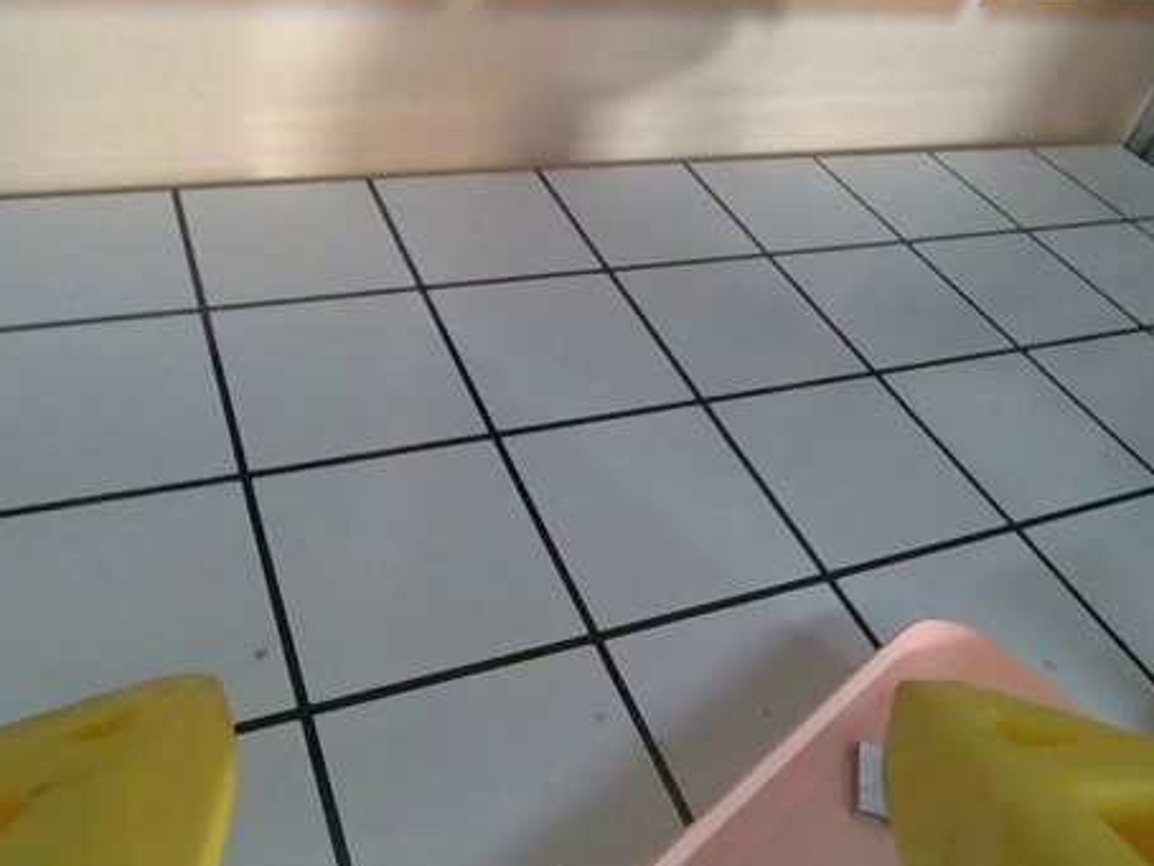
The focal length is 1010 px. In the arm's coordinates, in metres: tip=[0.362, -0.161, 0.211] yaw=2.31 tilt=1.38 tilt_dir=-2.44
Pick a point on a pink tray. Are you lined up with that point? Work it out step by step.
Pink tray: at (807, 864)
Where the gripper would land if lowered vertically: below the picture
Offset right in the picture: about 0.113 m
Offset up in the picture: about 0.088 m
Picture right, in the arm's axes = (cos(yaw), sin(yaw)) = (cos(2.31), sin(2.31)) = (-0.674, 0.739)
Picture up, in the arm's axes = (-sin(yaw), cos(yaw)) = (-0.739, -0.674)
Move = offset right * picture right + offset up * picture up = 0.113 * (-0.674, 0.739) + 0.088 * (-0.739, -0.674) = (-0.141, 0.024) m
New position = tip + move = (0.362, -0.161) + (-0.141, 0.024) = (0.221, -0.137) m
Distance to move = sqrt((-0.141)^2 + 0.024^2) = 0.143 m
Lined up (within 0.02 m)? 0.143 >= 0.02, so no
